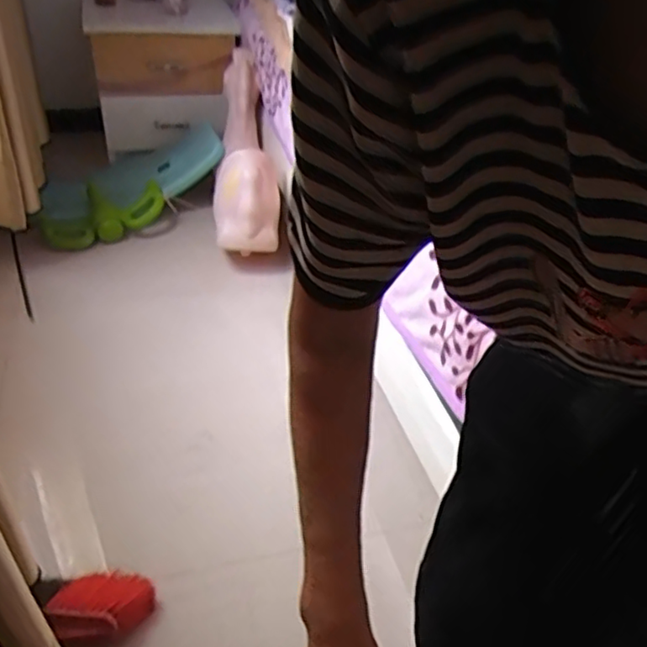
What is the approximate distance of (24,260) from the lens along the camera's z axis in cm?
169.4

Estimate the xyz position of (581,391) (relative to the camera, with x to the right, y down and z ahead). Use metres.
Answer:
(0.193, 0.050, 0.467)

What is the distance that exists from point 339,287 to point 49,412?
1.529 meters

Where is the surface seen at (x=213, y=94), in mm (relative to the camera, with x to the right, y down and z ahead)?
(-369, -770, 2106)

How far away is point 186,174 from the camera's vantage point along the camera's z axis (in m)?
1.949

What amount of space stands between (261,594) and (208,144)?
1.393 meters

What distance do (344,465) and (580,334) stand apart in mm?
179

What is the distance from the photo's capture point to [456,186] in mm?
272

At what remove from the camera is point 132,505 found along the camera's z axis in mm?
1185

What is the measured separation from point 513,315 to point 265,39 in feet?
5.233

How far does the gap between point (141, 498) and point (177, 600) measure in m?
0.242

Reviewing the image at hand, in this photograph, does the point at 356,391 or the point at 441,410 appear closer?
the point at 356,391

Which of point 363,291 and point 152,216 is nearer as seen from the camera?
point 363,291

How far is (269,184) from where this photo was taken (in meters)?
1.710

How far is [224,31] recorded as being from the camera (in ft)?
6.988

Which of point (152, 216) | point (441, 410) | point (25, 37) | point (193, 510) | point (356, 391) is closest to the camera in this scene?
point (356, 391)

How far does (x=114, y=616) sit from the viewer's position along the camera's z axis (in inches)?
37.53

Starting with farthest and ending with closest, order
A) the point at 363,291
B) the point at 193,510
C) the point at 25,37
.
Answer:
the point at 25,37
the point at 193,510
the point at 363,291

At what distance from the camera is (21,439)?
63.17 inches

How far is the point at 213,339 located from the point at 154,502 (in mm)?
593

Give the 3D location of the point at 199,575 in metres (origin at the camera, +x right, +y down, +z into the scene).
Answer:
(-0.213, 0.433, 1.074)

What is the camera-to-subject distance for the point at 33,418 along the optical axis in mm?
1620

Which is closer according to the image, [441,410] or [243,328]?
[441,410]
